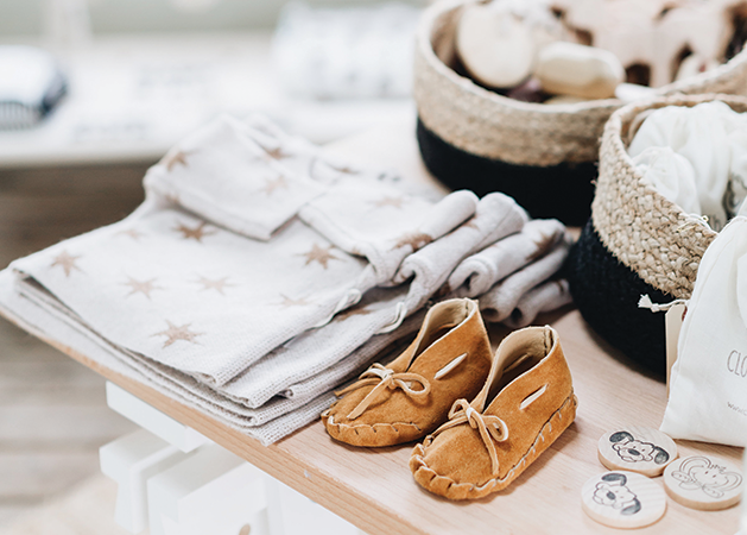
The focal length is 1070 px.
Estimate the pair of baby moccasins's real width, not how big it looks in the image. I'd say 4.9 inches.
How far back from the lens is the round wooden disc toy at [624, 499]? I'd estimate 19.5 inches.
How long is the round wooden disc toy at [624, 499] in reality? My estimate is 1.5 inches.
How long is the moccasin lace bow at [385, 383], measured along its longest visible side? My estimate is 1.8 inches.
